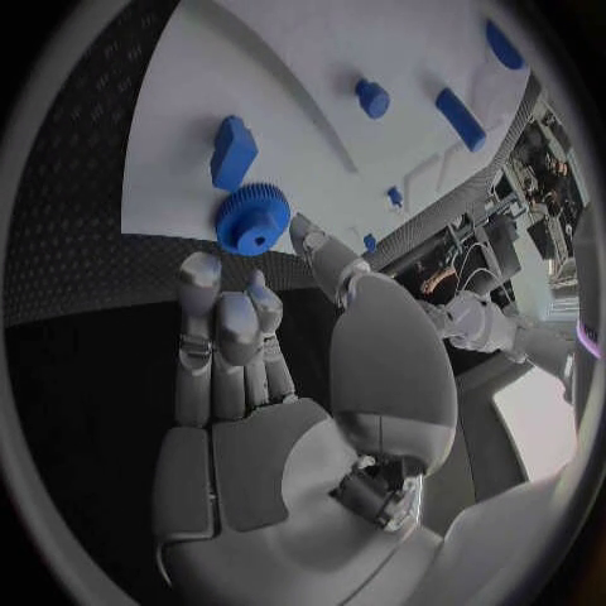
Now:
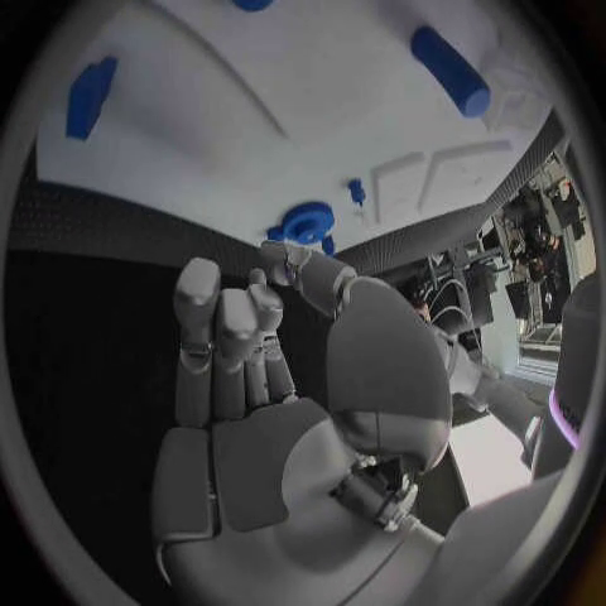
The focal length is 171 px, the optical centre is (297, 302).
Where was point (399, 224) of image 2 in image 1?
[423, 207]
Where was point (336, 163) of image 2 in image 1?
[381, 180]
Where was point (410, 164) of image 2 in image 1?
[431, 165]
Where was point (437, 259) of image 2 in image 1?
[456, 222]
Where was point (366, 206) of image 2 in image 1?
[402, 204]
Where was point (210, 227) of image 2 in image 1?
[283, 251]
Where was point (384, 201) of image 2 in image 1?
[413, 196]
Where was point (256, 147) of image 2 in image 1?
[332, 183]
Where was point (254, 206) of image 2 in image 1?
[320, 226]
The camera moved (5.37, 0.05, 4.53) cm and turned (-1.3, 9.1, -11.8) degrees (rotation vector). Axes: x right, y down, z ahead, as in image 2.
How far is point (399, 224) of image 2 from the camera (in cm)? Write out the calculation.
Same point in image 1: (423, 207)
Lens distortion: too large to triangulate
Depth by eye ≈ 25.0 cm
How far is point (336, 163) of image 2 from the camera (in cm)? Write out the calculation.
Same point in image 1: (381, 180)
Lens distortion: too large to triangulate
Depth by eye ≈ 12.1 cm
